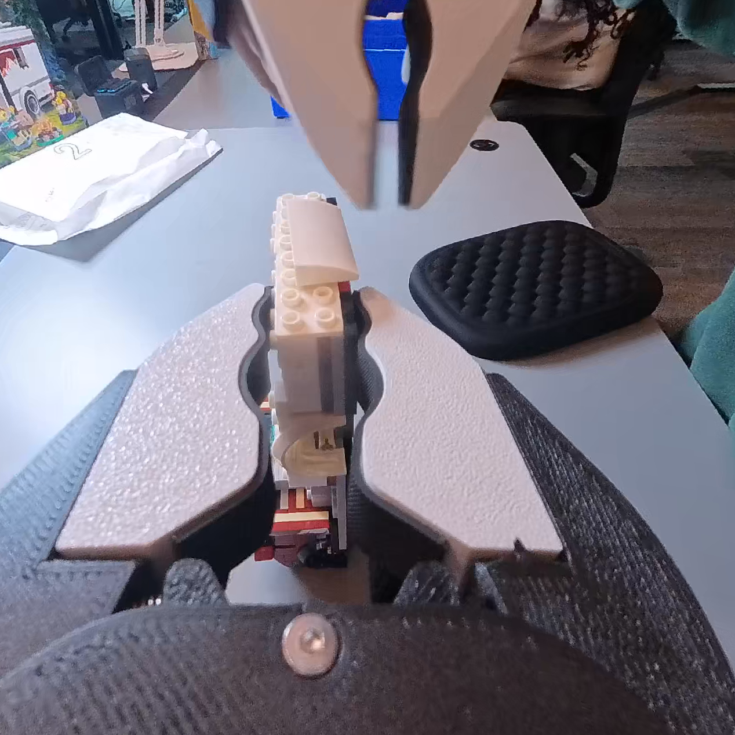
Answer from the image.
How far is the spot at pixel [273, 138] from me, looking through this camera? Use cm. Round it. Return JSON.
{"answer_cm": 59}
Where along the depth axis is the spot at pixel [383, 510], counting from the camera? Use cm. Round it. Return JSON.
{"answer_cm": 7}
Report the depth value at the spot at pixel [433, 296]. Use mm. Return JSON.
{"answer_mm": 365}
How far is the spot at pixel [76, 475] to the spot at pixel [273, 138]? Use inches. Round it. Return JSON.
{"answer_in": 25}
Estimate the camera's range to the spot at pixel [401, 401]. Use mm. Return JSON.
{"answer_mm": 90}
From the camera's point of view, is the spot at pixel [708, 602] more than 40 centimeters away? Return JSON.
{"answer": false}
